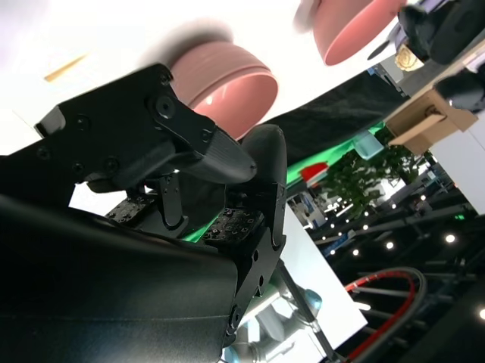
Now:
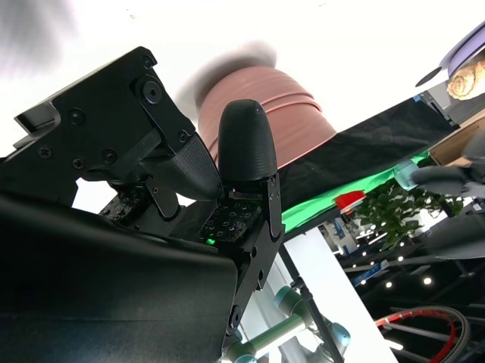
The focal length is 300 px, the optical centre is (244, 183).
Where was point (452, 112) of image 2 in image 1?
[405, 85]
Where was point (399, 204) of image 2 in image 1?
[362, 176]
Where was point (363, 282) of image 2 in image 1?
[332, 252]
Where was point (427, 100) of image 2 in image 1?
[380, 73]
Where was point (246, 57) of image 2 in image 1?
[205, 33]
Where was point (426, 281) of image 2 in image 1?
[388, 246]
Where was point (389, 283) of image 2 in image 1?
[356, 251]
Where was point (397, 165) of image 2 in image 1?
[356, 137]
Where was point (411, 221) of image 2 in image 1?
[373, 191]
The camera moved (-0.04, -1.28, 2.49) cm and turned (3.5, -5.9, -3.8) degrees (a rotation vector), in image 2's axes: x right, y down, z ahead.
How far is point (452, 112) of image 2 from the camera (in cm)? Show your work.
In image 1: (405, 85)
Lens distortion: small
Without the rotation = (405, 85) rotated by (-3.5, 5.9, 3.8) degrees = (450, 112)
Shift in x = 450 − 452 = -2 px, too small to triangulate
Depth by eye ≈ 162.1 cm
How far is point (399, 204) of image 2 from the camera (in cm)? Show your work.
In image 1: (362, 176)
Lens distortion: small
Without the rotation = (362, 176) rotated by (-3.5, 5.9, 3.8) degrees = (399, 204)
Shift in x = 399 − 399 = 0 px, too small to triangulate
Depth by eye ≈ 358.4 cm
